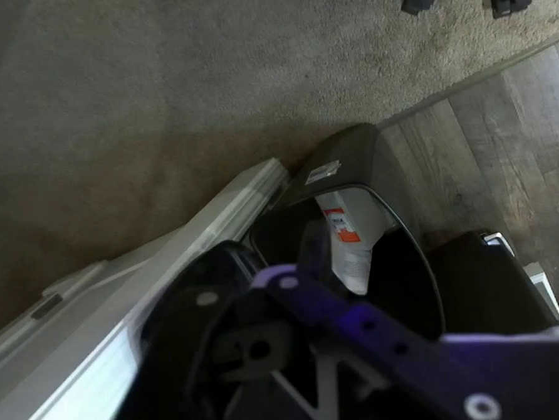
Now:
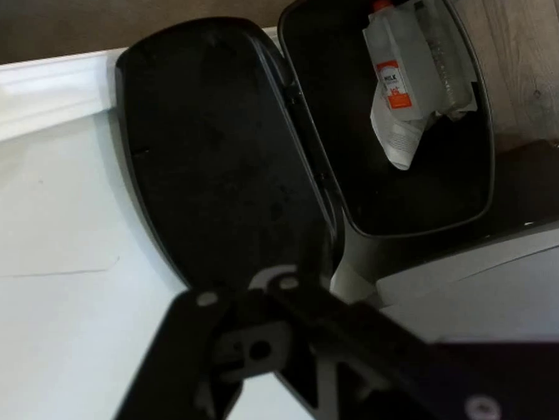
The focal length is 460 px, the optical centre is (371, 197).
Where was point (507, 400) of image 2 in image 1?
on the gripper
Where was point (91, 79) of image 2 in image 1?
[122, 357]
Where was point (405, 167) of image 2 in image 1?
[363, 292]
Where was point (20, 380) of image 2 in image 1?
out of view
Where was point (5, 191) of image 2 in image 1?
out of view
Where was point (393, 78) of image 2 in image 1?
[340, 220]
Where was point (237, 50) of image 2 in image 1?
[219, 266]
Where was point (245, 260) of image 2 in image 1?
out of view
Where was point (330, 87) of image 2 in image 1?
[293, 253]
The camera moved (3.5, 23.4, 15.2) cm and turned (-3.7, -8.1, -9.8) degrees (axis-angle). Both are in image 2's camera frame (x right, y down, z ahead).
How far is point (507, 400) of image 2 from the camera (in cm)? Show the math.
Match in image 1: it moves with the camera, so can't triangulate
Depth by eye ≈ 7.0 cm
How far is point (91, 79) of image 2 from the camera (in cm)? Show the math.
Match in image 1: (122, 357)
Lens distortion: small
With the camera's turn undone = (122, 357) rotated by (3.7, 8.1, 9.8) degrees = (185, 280)
Disparity in y = 280 − 79 = 201 px
Pixels from centre = 280 − 197 = 83 px
Depth = (focal length × move down − pixels from centre × move ahead) ÷ disparity = (460 × 23.4 − 83 × 15.2) ÷ 201 = (10764 − 1261.6) ÷ 201 = 9502.4 ÷ 201 = 47.3 cm
